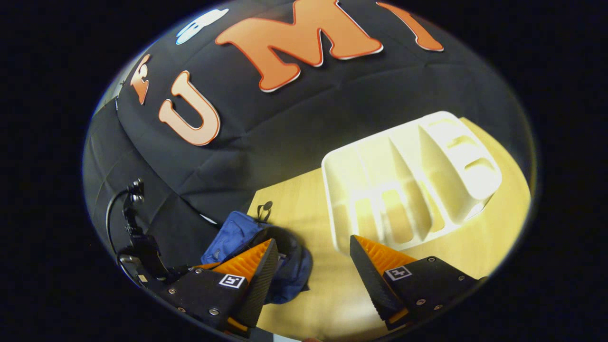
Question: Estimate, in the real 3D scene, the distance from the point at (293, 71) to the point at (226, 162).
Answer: Best guess: 50.5 cm.

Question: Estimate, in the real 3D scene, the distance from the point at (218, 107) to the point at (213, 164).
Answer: Best guess: 30.9 cm.

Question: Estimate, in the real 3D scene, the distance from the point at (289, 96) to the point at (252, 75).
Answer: Best guess: 13.1 cm.

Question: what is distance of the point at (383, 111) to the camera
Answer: 39.3 cm or so.

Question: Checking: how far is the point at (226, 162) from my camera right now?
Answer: About 61.5 cm from the camera.

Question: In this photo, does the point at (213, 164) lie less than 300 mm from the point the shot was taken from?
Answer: nope

